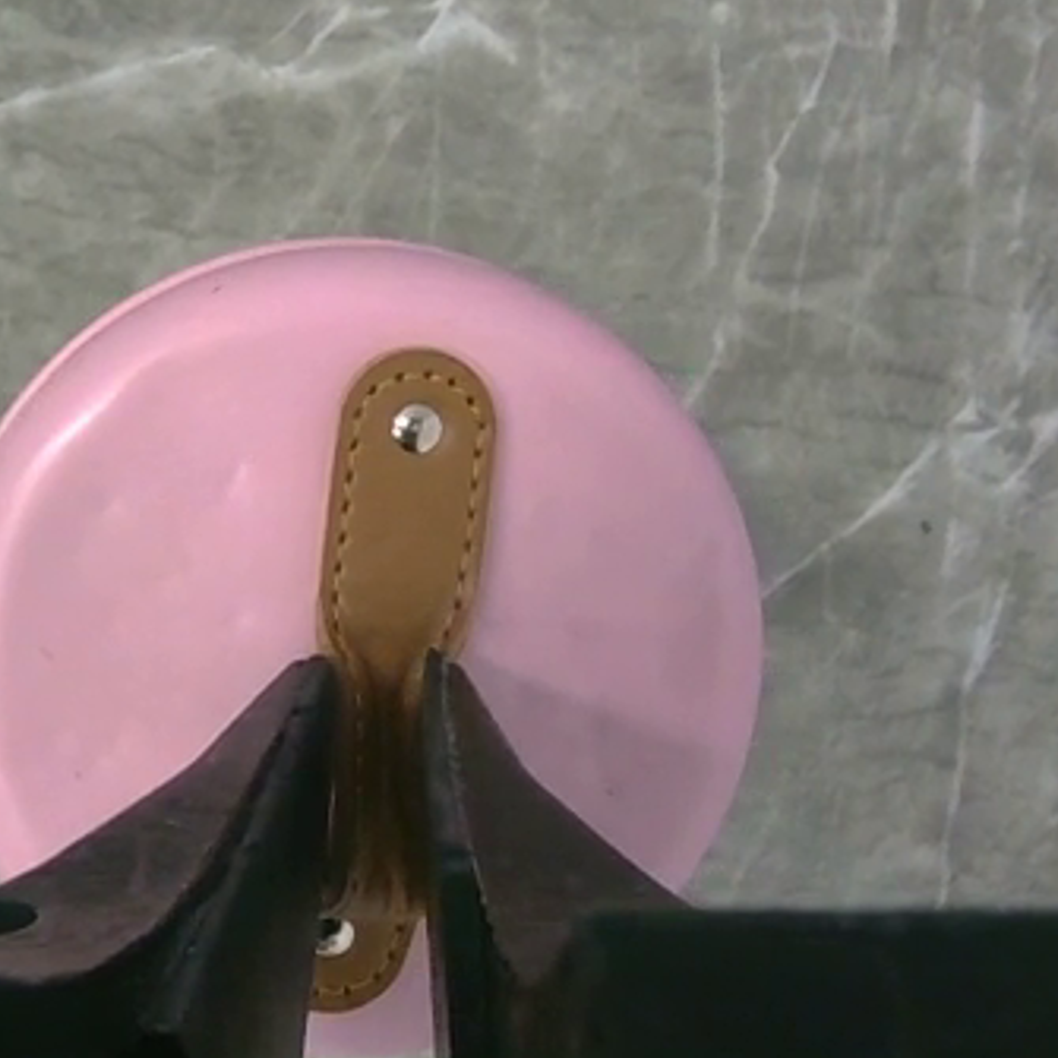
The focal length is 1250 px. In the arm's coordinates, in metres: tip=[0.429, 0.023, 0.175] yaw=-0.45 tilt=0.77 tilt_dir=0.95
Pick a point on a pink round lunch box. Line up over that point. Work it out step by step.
Pink round lunch box: pixel (137, 579)
Where the gripper would land: (370, 690)
Offset right in the picture ≈ -0.027 m
Offset up in the picture ≈ 0.014 m
Picture right, in the arm's axes = (cos(yaw), sin(yaw)) = (cos(-0.45), sin(-0.45)) = (0.900, -0.435)
Picture up, in the arm's axes = (-sin(yaw), cos(yaw)) = (0.435, 0.900)
Move = offset right * picture right + offset up * picture up = -0.027 * (0.900, -0.435) + 0.014 * (0.435, 0.900) = (-0.018, 0.024) m
Target = tip + move = (0.429, 0.023) + (-0.018, 0.024) = (0.411, 0.047) m
Distance to move = sqrt((-0.018)^2 + 0.024^2) = 0.030 m
Lined up already (within 0.02 m)? 0.030 >= 0.02, so no
